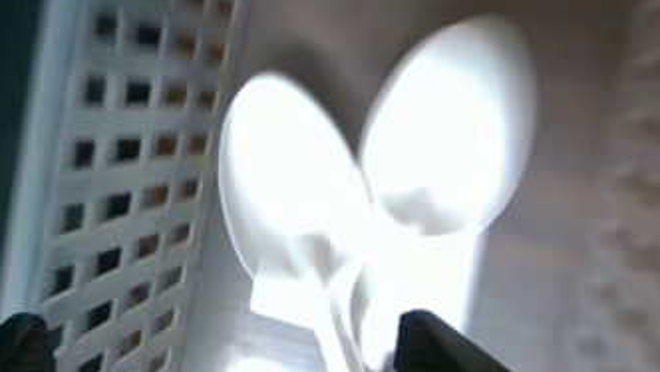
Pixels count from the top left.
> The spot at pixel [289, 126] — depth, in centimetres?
18.5 cm
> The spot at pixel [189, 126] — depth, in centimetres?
17.5 cm
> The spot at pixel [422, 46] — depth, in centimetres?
18.1 cm
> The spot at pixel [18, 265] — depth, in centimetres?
12.0 cm
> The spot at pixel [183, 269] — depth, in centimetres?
19.3 cm
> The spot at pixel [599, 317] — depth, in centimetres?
18.7 cm
